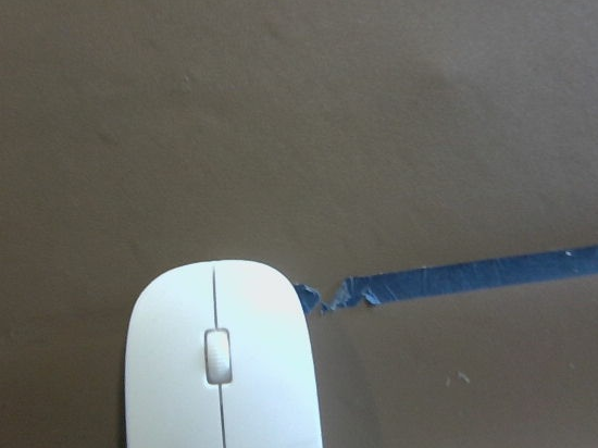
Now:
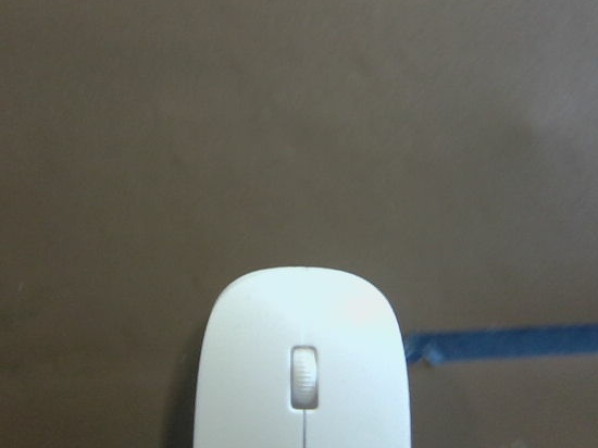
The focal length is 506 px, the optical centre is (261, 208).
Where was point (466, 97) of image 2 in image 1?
[379, 50]
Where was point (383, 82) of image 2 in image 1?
[298, 42]
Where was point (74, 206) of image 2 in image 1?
[13, 184]
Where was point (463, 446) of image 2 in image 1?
[408, 383]
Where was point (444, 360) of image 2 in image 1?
[381, 301]
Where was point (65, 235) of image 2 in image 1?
[7, 213]
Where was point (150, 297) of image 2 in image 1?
[93, 265]
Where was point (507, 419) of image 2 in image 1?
[447, 354]
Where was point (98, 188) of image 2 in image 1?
[35, 166]
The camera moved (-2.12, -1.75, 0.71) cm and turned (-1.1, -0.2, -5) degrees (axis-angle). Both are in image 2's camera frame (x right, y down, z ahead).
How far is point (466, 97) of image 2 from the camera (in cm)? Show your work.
In image 1: (379, 50)
Lens distortion: small
Corrected for the turn = (379, 50) rotated by (1.1, 0.2, 5) degrees = (395, 50)
Shift in x = 395 − 466 = -71 px
Pixels from centre = 395 − 261 = 134 px
Depth = (focal length × move right − pixels from centre × move ahead) / shift = (506 × (-2.12) − 134 × 0.71) / (-71) = (-1072.72 − 95.14) / (-71) = -1167.86 / (-71) = 16.4 cm
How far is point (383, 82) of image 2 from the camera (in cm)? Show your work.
In image 1: (298, 42)
Lens distortion: small
Corrected for the turn = (298, 42) rotated by (1.1, 0.2, 5) degrees = (315, 35)
Shift in x = 315 − 383 = -68 px
Pixels from centre = 315 − 261 = 54 px
Depth = (focal length × move right − pixels from centre × move ahead) / shift = (506 × (-2.12) − 54 × 0.71) / (-68) = (-1072.72 − 38.34) / (-68) = -1111.06 / (-68) = 16.3 cm
